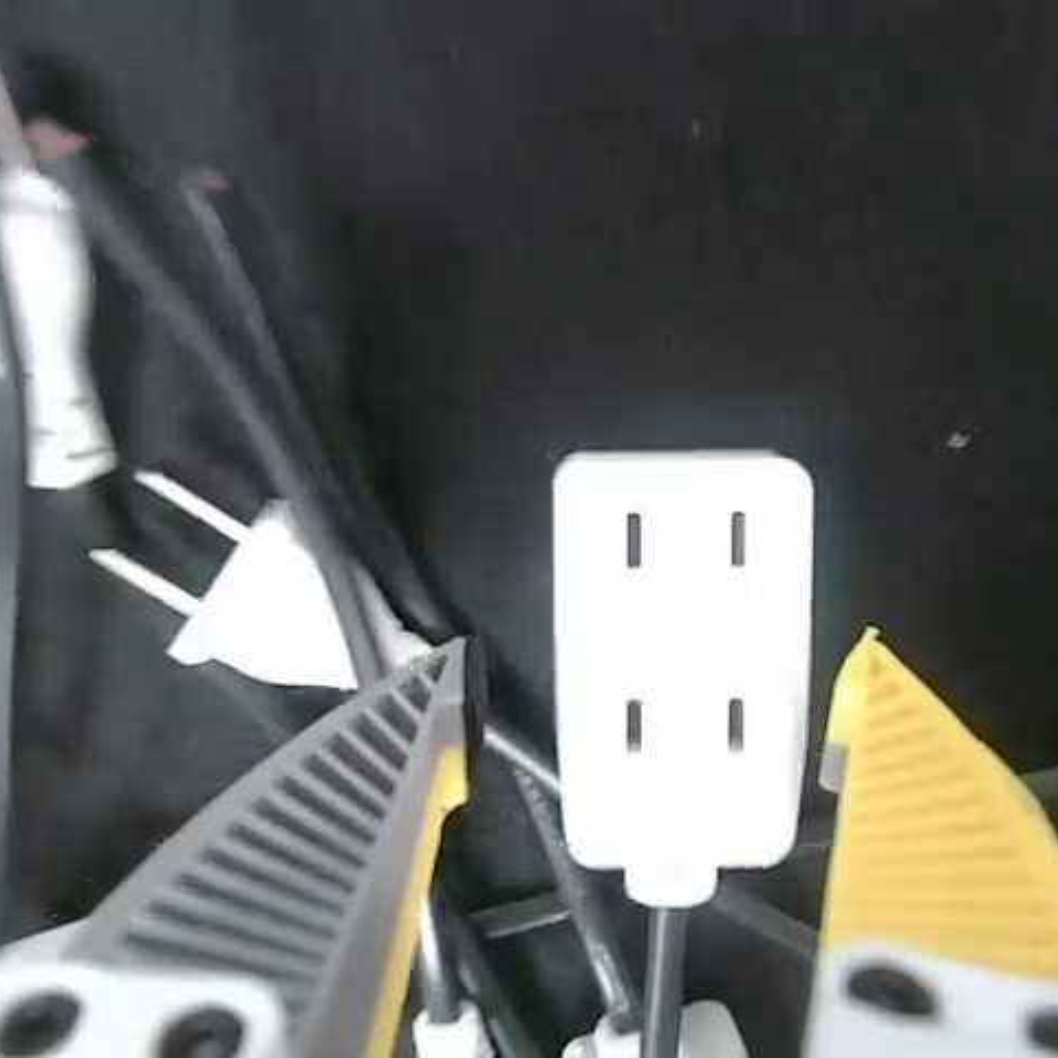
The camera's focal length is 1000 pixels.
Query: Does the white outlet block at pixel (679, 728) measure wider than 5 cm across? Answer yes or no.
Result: No
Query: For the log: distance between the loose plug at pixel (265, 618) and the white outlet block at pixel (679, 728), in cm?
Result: Roughly 5.3 cm
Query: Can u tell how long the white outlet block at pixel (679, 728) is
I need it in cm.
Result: Roughly 5.1 cm
